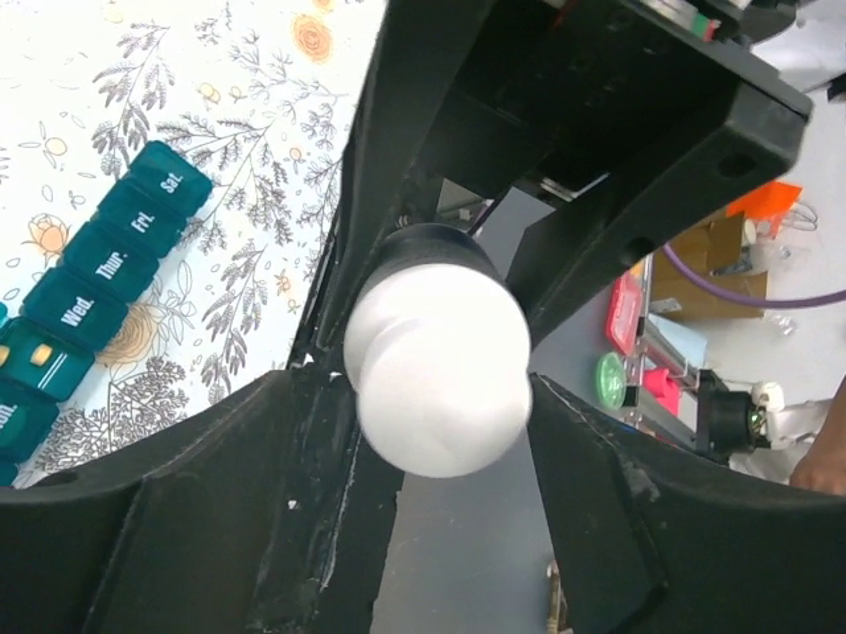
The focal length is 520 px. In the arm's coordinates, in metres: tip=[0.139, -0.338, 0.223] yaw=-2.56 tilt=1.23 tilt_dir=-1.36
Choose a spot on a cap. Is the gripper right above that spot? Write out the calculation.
Cap: pixel (439, 357)
Going straight down, the gripper lands at: (152, 401)
Offset right in the picture ≈ -0.022 m (measured in the arm's xy plane; from this camera angle, the point appears right of the landing spot)
Offset up in the picture ≈ 0.003 m
Picture right, in the arm's axes = (cos(yaw), sin(yaw)) = (cos(-2.56), sin(-2.56)) = (-0.836, -0.549)
Picture up, in the arm's axes = (-sin(yaw), cos(yaw)) = (0.549, -0.836)
Move = offset right · picture right + offset up · picture up = -0.022 · (-0.836, -0.549) + 0.003 · (0.549, -0.836) = (0.020, 0.010) m
Goal = tip + move = (0.139, -0.338) + (0.020, 0.010) = (0.159, -0.328) m
Distance to move = √(0.020² + 0.010²) = 0.022 m
Lined up (within 0.02 m)? 0.022 ≥ 0.02, so no
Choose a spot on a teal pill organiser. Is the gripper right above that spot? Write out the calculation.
Teal pill organiser: pixel (113, 264)
Going straight down, the gripper lands at: (152, 401)
Offset right in the picture ≈ -0.035 m
Offset up in the picture ≈ 0.065 m
Picture right, in the arm's axes = (cos(yaw), sin(yaw)) = (cos(-2.56), sin(-2.56)) = (-0.836, -0.549)
Picture up, in the arm's axes = (-sin(yaw), cos(yaw)) = (0.549, -0.836)
Move = offset right · picture right + offset up · picture up = -0.035 · (-0.836, -0.549) + 0.065 · (0.549, -0.836) = (0.065, -0.035) m
Goal = tip + move = (0.139, -0.338) + (0.065, -0.035) = (0.204, -0.373) m
Distance to move = √(0.065² + (-0.035)²) = 0.074 m
Lined up (within 0.02 m)? 0.074 ≥ 0.02, so no
